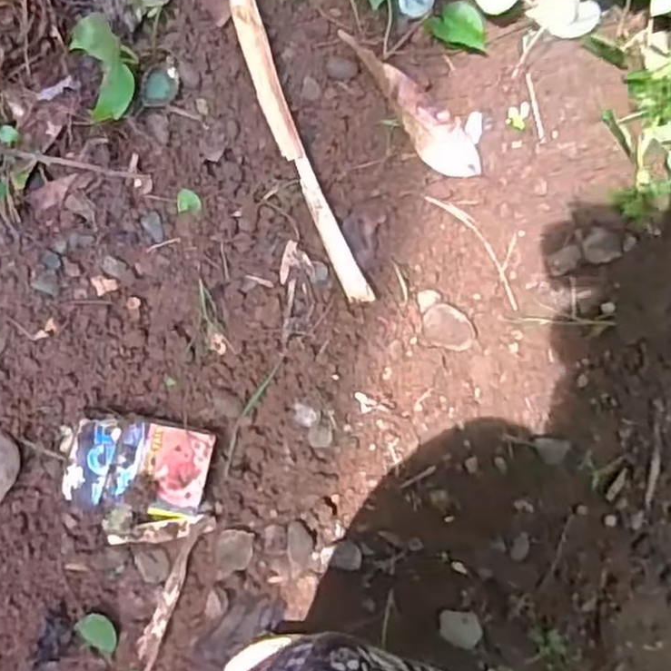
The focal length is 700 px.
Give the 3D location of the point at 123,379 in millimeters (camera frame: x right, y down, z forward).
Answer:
(-144, 29, 455)

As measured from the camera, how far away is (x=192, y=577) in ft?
1.593

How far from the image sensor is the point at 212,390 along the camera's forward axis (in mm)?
471

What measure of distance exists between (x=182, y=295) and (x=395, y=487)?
204 mm

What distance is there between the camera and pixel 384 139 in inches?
19.17

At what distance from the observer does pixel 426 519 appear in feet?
1.756

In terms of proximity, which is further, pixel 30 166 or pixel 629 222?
pixel 629 222

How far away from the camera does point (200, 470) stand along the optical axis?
46.1cm

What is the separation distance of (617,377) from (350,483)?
0.209m

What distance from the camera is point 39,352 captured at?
427 millimetres

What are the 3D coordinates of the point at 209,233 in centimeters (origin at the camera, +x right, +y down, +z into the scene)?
(-8.7, -6.9, 45.7)

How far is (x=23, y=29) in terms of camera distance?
0.375 meters

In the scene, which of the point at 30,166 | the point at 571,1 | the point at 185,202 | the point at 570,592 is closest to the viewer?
the point at 30,166

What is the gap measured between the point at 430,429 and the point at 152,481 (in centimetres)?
20.1

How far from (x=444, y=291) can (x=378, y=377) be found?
7.6cm

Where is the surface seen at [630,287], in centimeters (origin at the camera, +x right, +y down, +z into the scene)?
(20.6, -3.8, 56.1)

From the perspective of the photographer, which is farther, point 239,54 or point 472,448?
point 472,448

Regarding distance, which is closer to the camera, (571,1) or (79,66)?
(79,66)

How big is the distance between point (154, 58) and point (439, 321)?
0.262 m

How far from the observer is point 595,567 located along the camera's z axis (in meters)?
0.581

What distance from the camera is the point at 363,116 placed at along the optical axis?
483 millimetres

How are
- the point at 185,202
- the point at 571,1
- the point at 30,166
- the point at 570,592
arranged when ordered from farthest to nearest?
the point at 570,592
the point at 571,1
the point at 185,202
the point at 30,166

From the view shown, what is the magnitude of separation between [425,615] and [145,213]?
351mm
